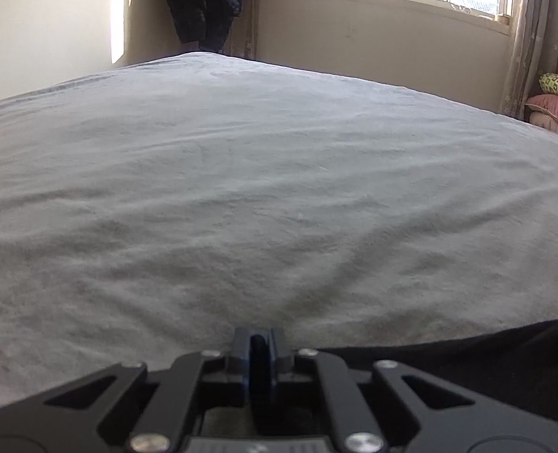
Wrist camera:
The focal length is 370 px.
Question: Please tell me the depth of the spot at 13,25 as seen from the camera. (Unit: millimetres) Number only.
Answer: 1035

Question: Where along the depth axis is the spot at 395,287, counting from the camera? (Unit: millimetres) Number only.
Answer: 202

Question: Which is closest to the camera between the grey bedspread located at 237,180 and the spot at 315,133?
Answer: grey bedspread located at 237,180

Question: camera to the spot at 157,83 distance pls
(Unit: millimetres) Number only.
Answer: 760

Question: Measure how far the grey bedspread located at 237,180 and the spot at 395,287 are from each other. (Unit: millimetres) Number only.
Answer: 166

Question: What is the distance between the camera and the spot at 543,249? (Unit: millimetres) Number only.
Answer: 265

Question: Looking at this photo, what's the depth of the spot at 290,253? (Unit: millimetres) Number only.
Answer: 220

